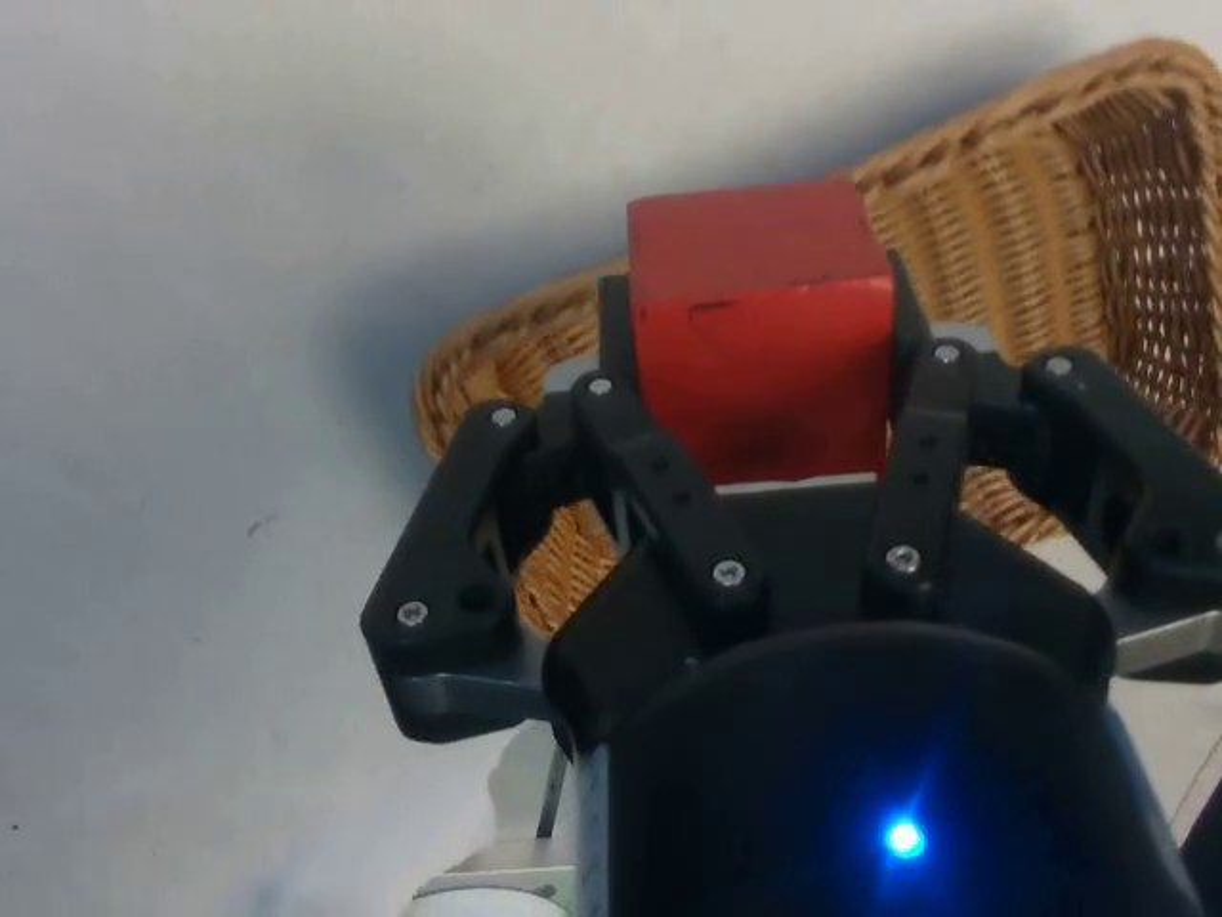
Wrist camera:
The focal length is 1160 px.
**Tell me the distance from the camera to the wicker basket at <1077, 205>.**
The camera is 45.1 centimeters from the wicker basket at <1077, 205>.

